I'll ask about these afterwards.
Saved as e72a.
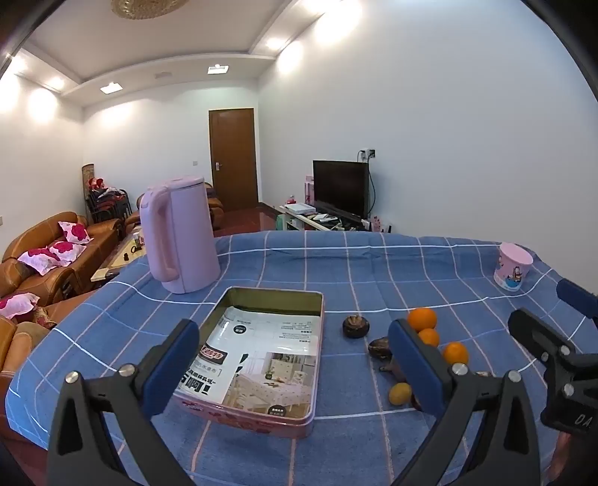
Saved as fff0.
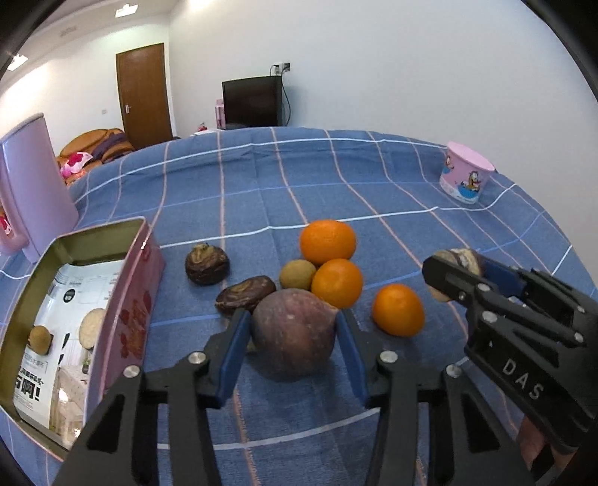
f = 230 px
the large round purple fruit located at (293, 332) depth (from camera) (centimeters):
10.3
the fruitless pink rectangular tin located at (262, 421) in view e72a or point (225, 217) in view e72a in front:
fruitless pink rectangular tin located at (262, 421) in view e72a
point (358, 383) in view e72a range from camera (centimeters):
22.9
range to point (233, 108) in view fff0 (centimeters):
162.6
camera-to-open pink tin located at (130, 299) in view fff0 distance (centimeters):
12.6
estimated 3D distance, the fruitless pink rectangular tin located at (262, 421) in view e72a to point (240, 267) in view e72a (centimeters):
37.6
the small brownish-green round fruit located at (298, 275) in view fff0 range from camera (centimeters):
16.2
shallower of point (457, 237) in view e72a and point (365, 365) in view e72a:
point (365, 365) in view e72a
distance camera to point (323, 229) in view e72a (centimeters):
182.1
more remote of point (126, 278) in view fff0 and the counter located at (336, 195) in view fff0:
counter located at (336, 195) in view fff0
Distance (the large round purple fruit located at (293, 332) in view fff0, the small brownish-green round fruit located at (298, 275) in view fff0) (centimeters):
6.3
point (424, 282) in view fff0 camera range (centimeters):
18.1
